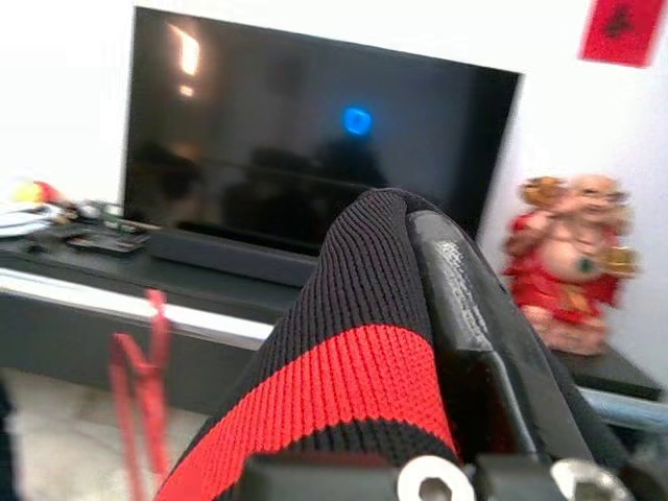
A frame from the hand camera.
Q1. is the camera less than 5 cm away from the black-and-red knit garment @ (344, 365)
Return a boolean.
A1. False

